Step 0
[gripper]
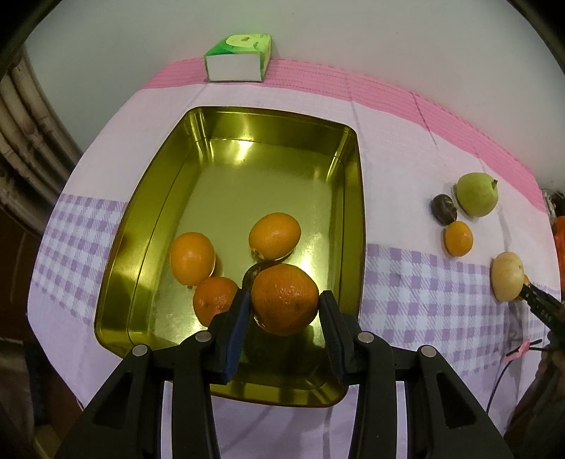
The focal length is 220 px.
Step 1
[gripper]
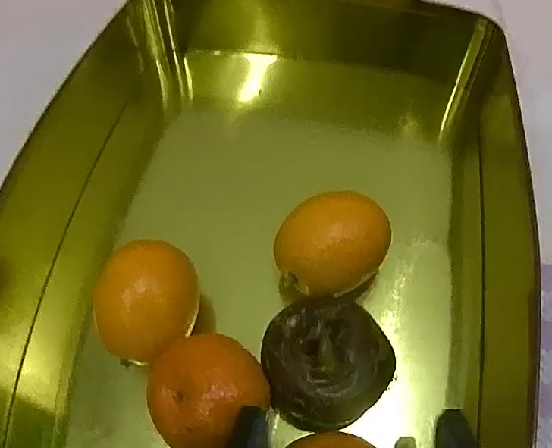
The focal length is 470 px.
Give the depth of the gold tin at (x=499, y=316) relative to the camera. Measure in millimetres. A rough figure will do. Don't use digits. one hundred forty millimetres
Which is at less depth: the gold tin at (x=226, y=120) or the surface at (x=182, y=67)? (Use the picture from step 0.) the gold tin at (x=226, y=120)
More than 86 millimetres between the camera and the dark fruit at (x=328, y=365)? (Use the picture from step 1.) yes
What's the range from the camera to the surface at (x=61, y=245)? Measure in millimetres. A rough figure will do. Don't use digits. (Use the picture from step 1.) one hundred eighty-five millimetres
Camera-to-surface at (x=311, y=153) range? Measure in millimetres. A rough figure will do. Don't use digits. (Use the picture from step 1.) two hundred three millimetres
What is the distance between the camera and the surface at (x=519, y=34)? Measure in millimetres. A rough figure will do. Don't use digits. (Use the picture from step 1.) two hundred fifty-four millimetres
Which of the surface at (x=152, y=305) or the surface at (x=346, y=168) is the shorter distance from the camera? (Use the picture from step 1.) the surface at (x=152, y=305)
